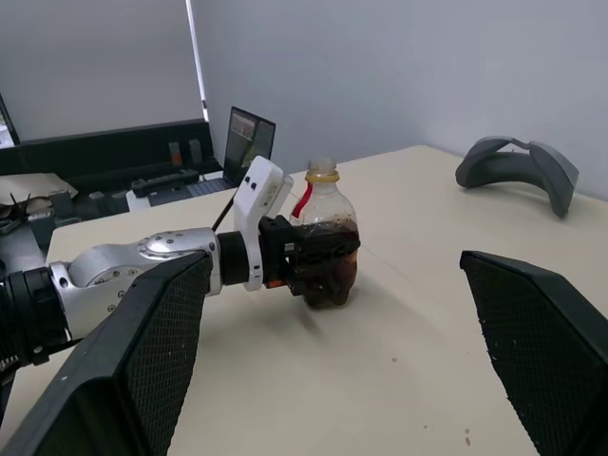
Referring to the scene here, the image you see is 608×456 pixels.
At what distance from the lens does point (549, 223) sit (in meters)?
0.548

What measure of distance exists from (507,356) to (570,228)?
565 mm

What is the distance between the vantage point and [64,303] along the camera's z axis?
25.3 centimetres

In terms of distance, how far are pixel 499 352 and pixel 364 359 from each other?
10.97 inches

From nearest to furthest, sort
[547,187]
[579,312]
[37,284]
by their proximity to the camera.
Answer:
[579,312] → [37,284] → [547,187]

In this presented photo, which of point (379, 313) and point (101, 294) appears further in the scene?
point (379, 313)

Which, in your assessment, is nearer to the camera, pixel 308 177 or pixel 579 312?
pixel 579 312

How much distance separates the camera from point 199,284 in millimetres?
93

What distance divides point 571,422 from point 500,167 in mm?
625

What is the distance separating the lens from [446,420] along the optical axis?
0.289 meters

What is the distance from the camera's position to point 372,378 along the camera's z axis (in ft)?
1.078

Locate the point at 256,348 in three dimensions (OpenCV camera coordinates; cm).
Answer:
(-4.1, 11.5, 36.3)

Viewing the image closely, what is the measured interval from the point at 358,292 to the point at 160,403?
1.249 feet

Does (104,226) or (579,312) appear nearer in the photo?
(579,312)

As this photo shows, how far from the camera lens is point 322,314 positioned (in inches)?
15.89

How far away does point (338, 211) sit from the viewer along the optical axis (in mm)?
370

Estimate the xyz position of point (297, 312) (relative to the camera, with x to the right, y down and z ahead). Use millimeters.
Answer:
(-2, 90, 408)

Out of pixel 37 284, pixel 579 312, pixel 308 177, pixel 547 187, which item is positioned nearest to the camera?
pixel 579 312

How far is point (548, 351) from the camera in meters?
0.068

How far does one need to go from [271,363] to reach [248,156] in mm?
637

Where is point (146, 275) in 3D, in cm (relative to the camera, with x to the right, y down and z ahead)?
(-3.3, 1.0, 8.0)

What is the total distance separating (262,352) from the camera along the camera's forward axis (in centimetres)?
35.8

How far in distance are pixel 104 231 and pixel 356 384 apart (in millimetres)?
472
